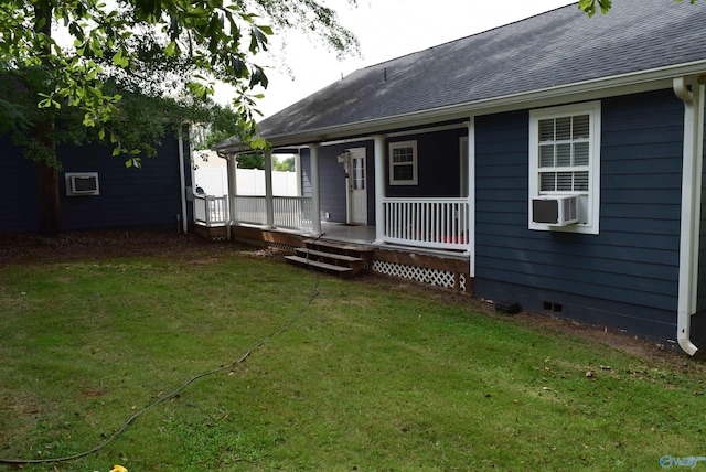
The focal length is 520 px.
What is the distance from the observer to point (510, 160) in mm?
6652

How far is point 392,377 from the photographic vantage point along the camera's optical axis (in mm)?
4402

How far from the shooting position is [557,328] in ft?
19.6

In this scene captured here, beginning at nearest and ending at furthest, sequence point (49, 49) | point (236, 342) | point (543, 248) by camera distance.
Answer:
point (49, 49) → point (236, 342) → point (543, 248)

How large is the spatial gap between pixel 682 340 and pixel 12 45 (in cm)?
634

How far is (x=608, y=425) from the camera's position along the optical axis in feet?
11.9

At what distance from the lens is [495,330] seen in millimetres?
5844

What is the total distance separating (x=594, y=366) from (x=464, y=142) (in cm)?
595

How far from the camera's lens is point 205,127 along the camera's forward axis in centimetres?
1211

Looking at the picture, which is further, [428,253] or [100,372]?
[428,253]

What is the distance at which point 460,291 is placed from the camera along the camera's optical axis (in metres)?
7.55

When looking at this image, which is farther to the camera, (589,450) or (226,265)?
(226,265)

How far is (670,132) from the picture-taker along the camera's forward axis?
16.8 feet

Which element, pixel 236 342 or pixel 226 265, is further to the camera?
pixel 226 265

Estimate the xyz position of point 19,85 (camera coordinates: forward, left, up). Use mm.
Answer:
(11281, 7227, 3261)

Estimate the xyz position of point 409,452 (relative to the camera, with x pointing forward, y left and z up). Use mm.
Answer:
(3229, -352, -1343)

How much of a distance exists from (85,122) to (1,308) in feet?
13.0

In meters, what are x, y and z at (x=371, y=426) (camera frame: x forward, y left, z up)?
(3.55, -0.12, -1.30)

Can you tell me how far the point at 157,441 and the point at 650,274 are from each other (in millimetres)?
4864

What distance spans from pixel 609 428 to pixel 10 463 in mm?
3793

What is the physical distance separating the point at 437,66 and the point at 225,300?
583cm

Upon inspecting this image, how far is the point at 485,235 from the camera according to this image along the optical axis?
7086 mm

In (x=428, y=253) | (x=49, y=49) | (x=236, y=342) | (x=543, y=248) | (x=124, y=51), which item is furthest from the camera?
(x=428, y=253)
